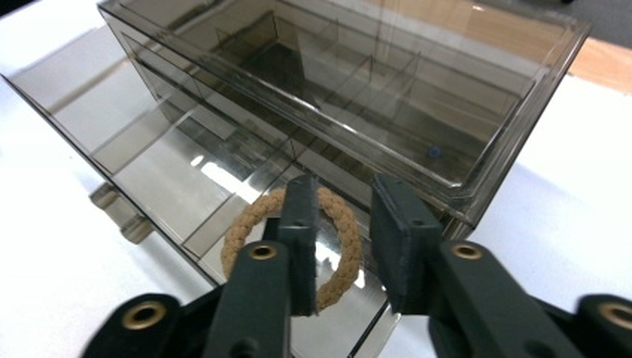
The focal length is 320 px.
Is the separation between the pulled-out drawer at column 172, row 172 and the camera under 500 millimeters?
yes
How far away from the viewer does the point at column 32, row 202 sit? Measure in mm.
244 millimeters
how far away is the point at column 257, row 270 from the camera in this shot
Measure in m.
0.064 meters
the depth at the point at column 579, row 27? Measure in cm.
15.3 centimeters
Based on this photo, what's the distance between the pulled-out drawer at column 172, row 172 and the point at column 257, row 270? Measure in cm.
21.2 centimeters
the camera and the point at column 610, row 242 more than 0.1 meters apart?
yes
